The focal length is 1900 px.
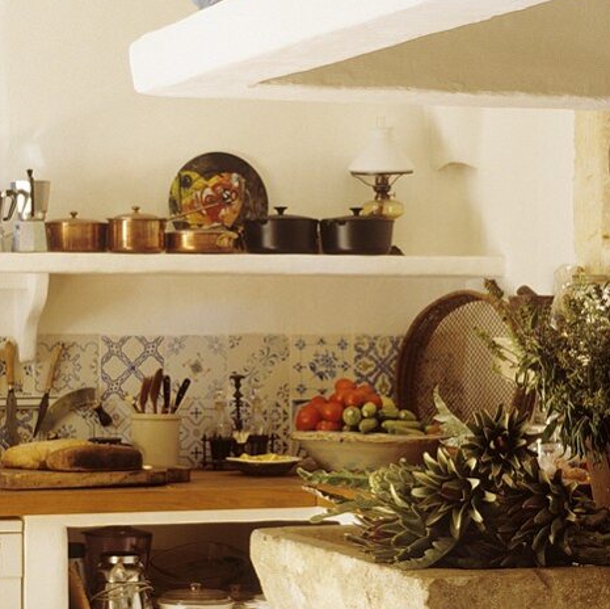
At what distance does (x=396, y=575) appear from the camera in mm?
3279

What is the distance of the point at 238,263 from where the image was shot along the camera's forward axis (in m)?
6.32

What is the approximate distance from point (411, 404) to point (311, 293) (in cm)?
53

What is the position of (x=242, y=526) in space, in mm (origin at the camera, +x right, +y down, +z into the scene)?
(-218, 770, 6580)

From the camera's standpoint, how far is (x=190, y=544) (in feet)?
21.4

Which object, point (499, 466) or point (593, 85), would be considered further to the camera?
point (593, 85)

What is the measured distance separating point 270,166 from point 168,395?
3.07ft

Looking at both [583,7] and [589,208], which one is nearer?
[583,7]

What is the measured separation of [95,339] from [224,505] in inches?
38.7

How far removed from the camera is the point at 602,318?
372 centimetres

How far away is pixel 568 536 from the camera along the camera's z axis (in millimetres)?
3428

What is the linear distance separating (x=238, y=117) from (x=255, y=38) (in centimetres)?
290

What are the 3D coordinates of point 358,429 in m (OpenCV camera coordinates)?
(0.17, 0.39, 5.90)

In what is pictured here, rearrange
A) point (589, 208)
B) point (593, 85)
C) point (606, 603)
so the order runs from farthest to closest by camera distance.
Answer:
point (589, 208) → point (593, 85) → point (606, 603)

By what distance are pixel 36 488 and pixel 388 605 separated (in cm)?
269

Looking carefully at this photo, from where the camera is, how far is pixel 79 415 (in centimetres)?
647

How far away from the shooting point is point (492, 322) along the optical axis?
630 cm

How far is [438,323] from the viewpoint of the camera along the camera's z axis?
260 inches

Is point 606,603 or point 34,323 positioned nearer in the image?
point 606,603

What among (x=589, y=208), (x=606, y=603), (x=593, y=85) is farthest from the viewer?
(x=589, y=208)

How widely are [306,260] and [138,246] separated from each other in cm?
56

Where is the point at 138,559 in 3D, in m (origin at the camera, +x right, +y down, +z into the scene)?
(-0.52, 0.80, 5.95)

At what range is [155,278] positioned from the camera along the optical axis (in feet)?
21.7
